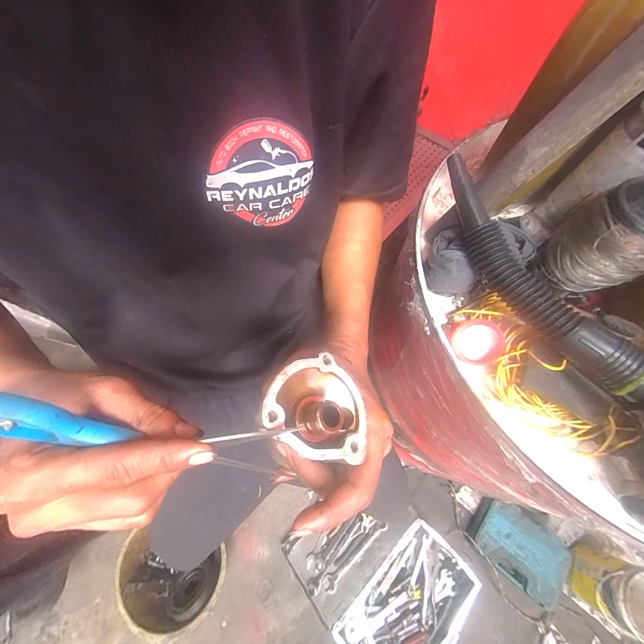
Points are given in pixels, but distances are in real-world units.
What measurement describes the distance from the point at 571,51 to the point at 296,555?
1215 mm

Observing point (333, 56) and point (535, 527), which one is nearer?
point (333, 56)

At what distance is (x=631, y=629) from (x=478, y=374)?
1.169 meters

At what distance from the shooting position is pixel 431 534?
2.881ft

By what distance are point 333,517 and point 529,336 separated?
242mm

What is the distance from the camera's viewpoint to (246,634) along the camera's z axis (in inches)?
33.27

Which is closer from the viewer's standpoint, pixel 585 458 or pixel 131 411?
pixel 131 411

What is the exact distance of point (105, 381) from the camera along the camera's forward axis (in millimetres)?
167

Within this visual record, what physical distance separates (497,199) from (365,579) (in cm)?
105.8

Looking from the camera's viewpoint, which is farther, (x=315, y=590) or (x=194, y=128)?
(x=315, y=590)

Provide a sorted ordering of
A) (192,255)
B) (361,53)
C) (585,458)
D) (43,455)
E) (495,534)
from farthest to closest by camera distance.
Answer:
(495,534) > (585,458) > (192,255) > (361,53) > (43,455)

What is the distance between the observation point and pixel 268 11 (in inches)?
5.11

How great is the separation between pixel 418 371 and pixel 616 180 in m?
0.275

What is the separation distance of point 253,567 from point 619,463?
1.084 meters

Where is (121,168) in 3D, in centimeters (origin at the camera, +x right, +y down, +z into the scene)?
(-12.1, -9.2, 16.3)

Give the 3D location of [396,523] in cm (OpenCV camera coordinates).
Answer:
(23.9, 64.6, 87.0)

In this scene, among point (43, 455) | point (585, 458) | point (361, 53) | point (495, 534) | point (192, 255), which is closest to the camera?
point (43, 455)

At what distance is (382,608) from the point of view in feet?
2.749

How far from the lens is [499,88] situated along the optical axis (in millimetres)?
601

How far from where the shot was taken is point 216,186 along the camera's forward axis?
18.7 centimetres

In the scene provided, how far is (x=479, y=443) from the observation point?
31.3 centimetres

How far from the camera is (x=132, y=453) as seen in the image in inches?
5.55

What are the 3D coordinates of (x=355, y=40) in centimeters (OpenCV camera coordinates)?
(1.9, -15.7, 15.1)
